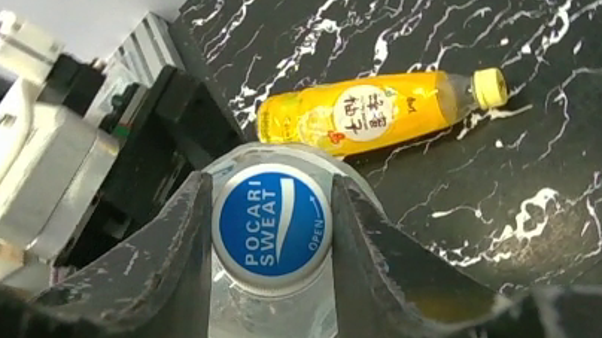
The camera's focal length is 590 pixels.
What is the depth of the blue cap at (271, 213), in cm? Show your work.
Actual size ≈ 2.8 cm
Edge pixels: (271, 164), (271, 291)
Apparent size = 291 - 164 = 127 px
Distance from the camera = focal length · actual size / apparent size = 590 · 2.8 / 127 = 13.0 cm
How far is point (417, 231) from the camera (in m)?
0.486
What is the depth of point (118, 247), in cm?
9.4
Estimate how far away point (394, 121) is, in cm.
47.9
